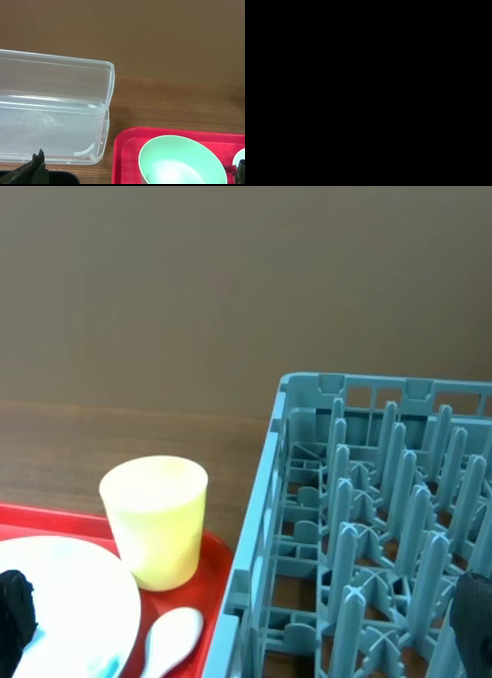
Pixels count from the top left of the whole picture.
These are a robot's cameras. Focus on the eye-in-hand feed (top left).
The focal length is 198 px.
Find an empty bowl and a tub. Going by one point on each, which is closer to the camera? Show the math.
Empty bowl: pixel (183, 171), depth ≈ 31.5 cm
Tub: pixel (27, 105), depth ≈ 24.3 cm
Compare the depths: 24.3 < 31.5
Closer: tub
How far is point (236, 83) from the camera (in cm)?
66.9
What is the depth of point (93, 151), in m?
0.319
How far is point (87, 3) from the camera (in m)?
0.514
